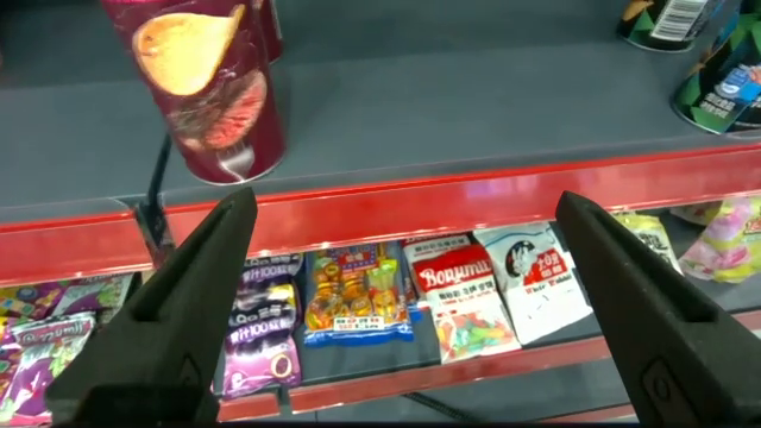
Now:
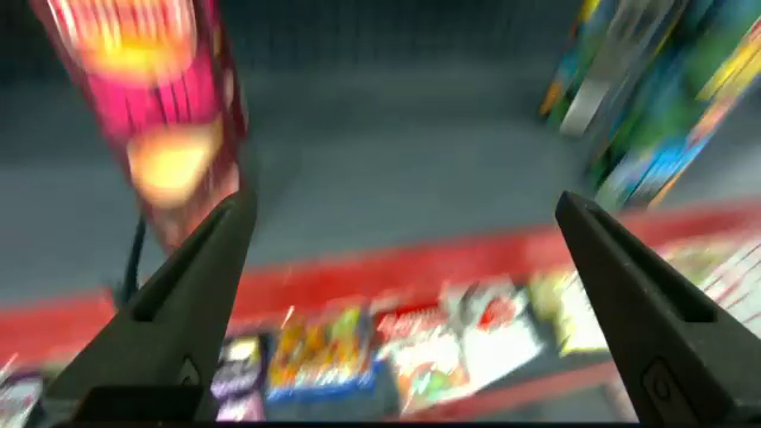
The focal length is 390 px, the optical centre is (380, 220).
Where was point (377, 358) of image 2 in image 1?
[418, 305]
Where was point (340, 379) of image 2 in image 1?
[379, 325]
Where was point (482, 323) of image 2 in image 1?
[531, 275]
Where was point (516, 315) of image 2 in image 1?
[569, 269]
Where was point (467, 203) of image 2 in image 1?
[529, 125]
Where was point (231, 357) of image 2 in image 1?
[270, 297]
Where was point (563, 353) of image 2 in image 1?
hidden
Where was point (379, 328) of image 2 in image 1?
[420, 276]
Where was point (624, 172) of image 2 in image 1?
[735, 85]
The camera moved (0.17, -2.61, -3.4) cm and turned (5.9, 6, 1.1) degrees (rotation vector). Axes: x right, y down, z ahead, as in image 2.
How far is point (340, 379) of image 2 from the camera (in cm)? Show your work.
In image 1: (379, 325)
Lens distortion: small
With the camera's turn undone = (379, 325) rotated by (-5.9, -6, -1.1) degrees = (340, 371)
Parallax in y = 371 − 379 = -8 px, too small to triangulate
Depth by eye ≈ 59.3 cm
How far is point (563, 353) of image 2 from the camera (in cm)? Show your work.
In image 1: hidden, so can't triangulate
Depth by eye ≈ 68.3 cm
